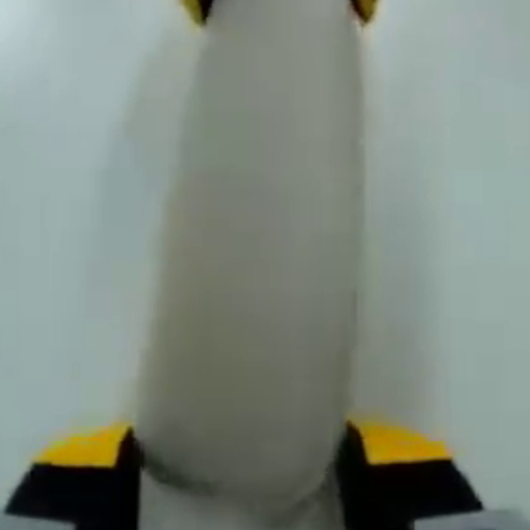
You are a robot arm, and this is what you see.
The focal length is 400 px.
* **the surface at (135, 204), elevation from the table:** 0.000 m
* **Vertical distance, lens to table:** 0.134 m
